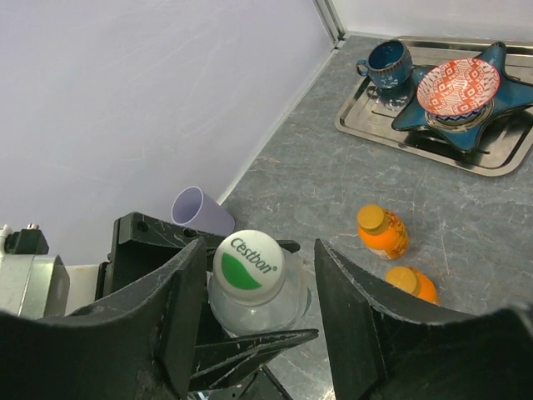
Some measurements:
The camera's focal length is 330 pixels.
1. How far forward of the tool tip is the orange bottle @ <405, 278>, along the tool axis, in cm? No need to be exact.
10 centimeters
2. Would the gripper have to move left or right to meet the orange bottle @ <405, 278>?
right
